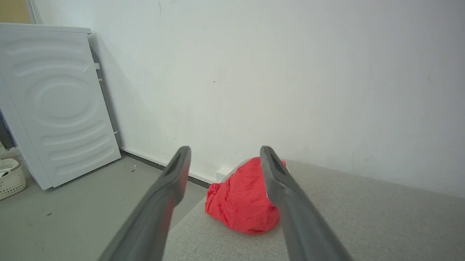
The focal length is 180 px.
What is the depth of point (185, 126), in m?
0.921
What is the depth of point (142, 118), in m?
1.112
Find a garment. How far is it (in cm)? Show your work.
Position in the image: (238, 204)
Endpoints: (229, 176), (250, 234)
Size in pixels = √((250 - 229)² + (234 - 176)²) = 62 px
Physical size ≈ 10.3 cm
Distance = focal length × physical size / size in pixels = 180 × 10.3 / 62 = 29.9 cm
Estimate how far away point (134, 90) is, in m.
1.032
